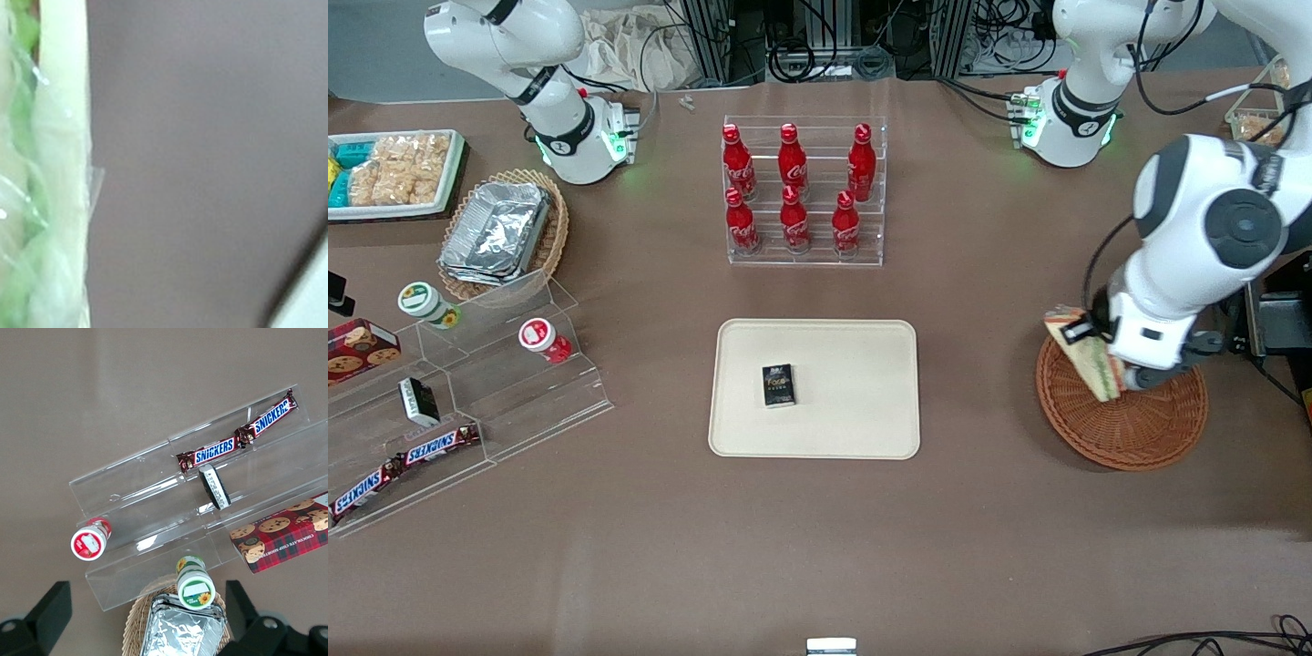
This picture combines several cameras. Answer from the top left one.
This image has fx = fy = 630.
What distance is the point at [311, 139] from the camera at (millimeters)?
415 mm
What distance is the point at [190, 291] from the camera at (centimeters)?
44.5 cm
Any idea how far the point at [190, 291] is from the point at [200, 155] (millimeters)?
97 mm
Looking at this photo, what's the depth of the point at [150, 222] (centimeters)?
42.4 cm
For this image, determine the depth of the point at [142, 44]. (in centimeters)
38.1 cm
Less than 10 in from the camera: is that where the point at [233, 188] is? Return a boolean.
false
